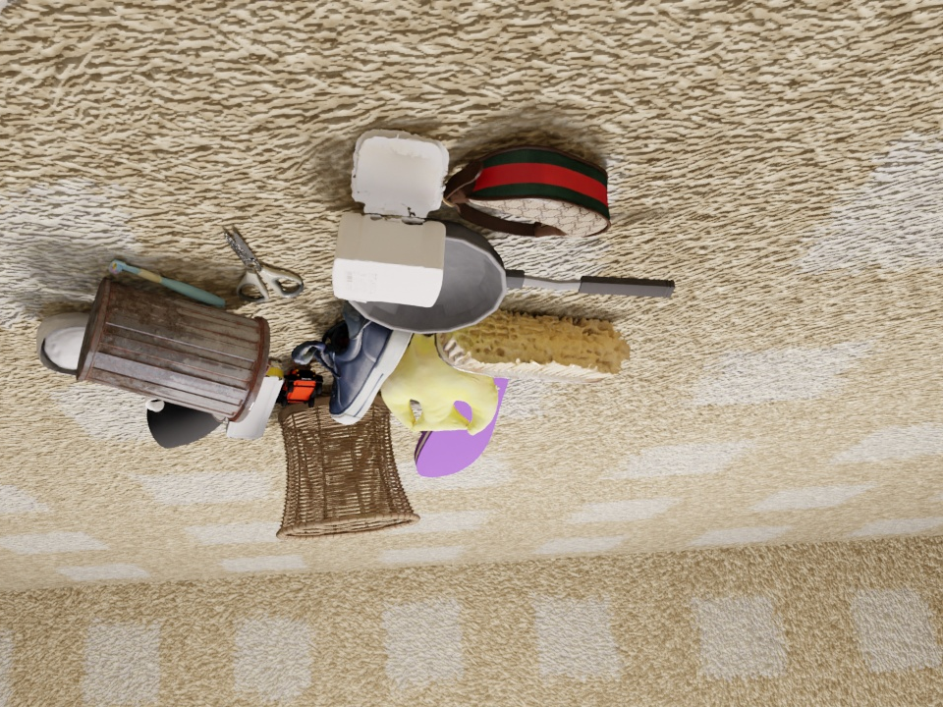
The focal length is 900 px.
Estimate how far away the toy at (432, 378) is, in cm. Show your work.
Edge pixels: (396, 366), (484, 428)
Physical size parallel to the image plane ≈ 14.7 cm
Apparent size = √((484 − 396)² + (428 − 366)²) = 108 px
Distance = focal length × physical size ÷ apparent size = 900 × 14.7 ÷ 108 = 122.5 cm
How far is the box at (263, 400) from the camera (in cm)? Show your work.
Edge pixels: (280, 368), (229, 437)
Physical size parallel to the image plane ≈ 13.0 cm
Apparent size = √((280 − 229)² + (437 − 368)²) = 86 px
Distance = focal length × physical size ÷ apparent size = 900 × 13.0 ÷ 86 = 136.0 cm
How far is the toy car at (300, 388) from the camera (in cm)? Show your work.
Edge pixels: (280, 389), (322, 388)
Physical size parallel to the image plane ≈ 6.1 cm
Apparent size = √((322 − 280)² + (389 − 388)²) = 42 px
Distance = focal length × physical size ÷ apparent size = 900 × 6.1 ÷ 42 = 130.7 cm
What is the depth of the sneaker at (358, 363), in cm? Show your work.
Edge pixels: (400, 331), (339, 423)
Physical size parallel to the image plane ≈ 14.6 cm
Apparent size = √((400 − 339)² + (423 − 331)²) = 110 px
Distance = focal length × physical size ÷ apparent size = 900 × 14.6 ÷ 110 = 119.5 cm
